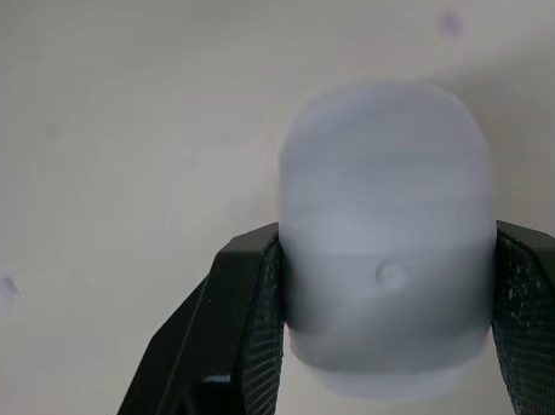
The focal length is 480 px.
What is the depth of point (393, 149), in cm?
8.1
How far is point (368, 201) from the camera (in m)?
0.078
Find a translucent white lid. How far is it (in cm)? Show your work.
Location: (384, 183)
Endpoints: (280, 237), (495, 237)
Size in pixels = 495 - 280 = 215 px
Actual size: about 3.8 cm
Distance from the camera = focal length * actual size / size in pixels = 480 * 3.8 / 215 = 8.5 cm
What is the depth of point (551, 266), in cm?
7.1
